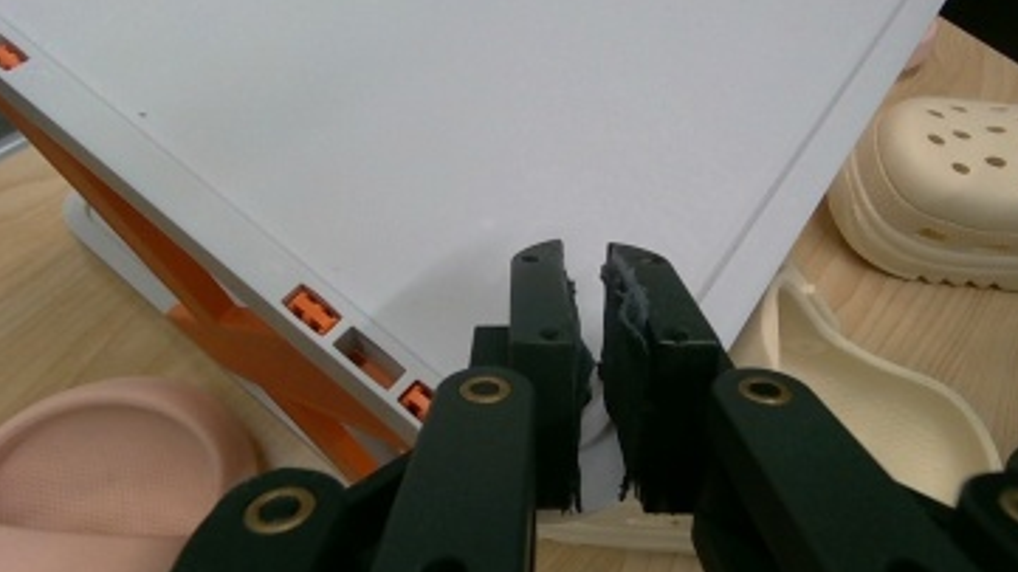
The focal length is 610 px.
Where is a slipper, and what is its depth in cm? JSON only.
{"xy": [974, 195], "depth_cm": 30.4}
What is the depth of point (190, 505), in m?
0.224
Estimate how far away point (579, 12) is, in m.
0.148
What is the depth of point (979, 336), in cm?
33.9
